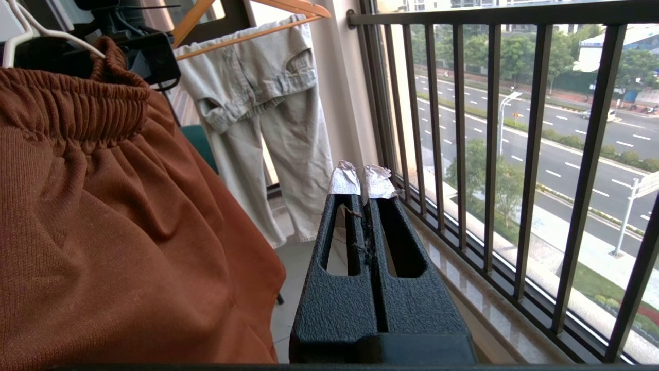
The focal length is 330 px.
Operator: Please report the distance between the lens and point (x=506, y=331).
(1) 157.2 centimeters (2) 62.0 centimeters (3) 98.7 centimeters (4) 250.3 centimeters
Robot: (3) 98.7 centimeters
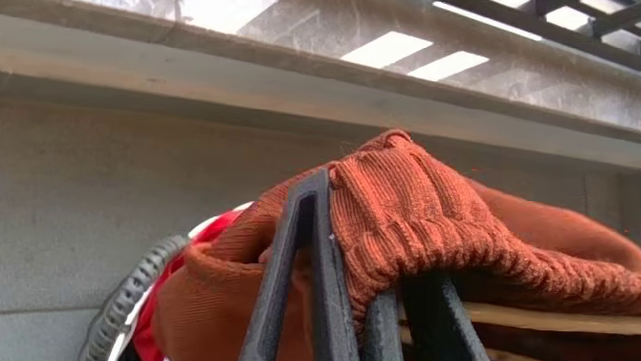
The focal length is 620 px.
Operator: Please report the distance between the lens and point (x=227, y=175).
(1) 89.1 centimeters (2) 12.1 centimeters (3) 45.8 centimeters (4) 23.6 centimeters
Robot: (1) 89.1 centimeters
